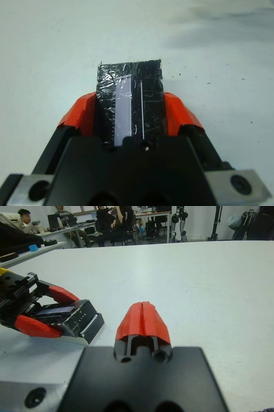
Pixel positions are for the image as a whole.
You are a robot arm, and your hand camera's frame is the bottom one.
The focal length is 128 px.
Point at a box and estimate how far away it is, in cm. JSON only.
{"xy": [88, 330], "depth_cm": 17.6}
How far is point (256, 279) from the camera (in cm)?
26.7
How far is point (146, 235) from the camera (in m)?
3.124
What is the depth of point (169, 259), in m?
0.431
